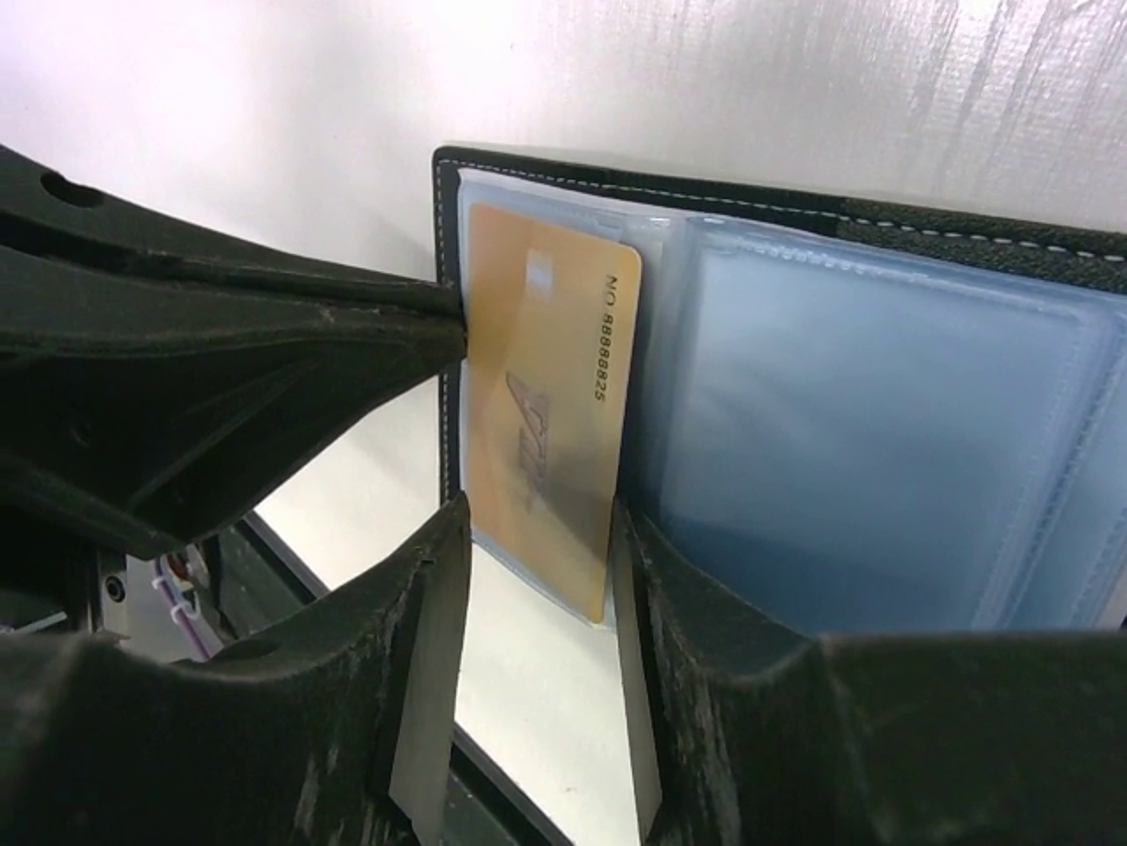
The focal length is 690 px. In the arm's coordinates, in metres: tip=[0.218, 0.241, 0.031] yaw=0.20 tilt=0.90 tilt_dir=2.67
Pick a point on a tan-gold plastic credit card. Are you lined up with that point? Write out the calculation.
Tan-gold plastic credit card: at (553, 289)
Going straight down, the gripper lands at: (570, 503)
Gap right in the image ≈ -0.005 m
Gap up in the image ≈ 0.047 m
Image right, in the arm's axes = (cos(yaw), sin(yaw)) = (cos(0.20), sin(0.20)) = (0.980, 0.199)
Image up, in the arm's axes = (-sin(yaw), cos(yaw)) = (-0.199, 0.980)
Move = gap right · image right + gap up · image up = -0.005 · (0.980, 0.199) + 0.047 · (-0.199, 0.980) = (-0.014, 0.045) m
New position = tip + move = (0.218, 0.241) + (-0.014, 0.045) = (0.204, 0.286) m
Distance to move = √((-0.014)² + 0.045²) = 0.047 m
Lined up (within 0.02 m)? 0.047 ≥ 0.02, so no
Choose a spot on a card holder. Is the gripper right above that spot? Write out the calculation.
Card holder: at (874, 436)
Going straight down, the gripper lands at: (570, 503)
Gap right in the image ≈ 0.061 m
Gap up in the image ≈ 0.030 m
Image right, in the arm's axes = (cos(yaw), sin(yaw)) = (cos(0.20), sin(0.20)) = (0.980, 0.199)
Image up, in the arm's axes = (-sin(yaw), cos(yaw)) = (-0.199, 0.980)
Move = gap right · image right + gap up · image up = 0.061 · (0.980, 0.199) + 0.030 · (-0.199, 0.980) = (0.054, 0.042) m
New position = tip + move = (0.218, 0.241) + (0.054, 0.042) = (0.272, 0.283) m
Distance to move = √(0.054² + 0.042²) = 0.068 m
Lined up (within 0.02 m)? 0.068 ≥ 0.02, so no
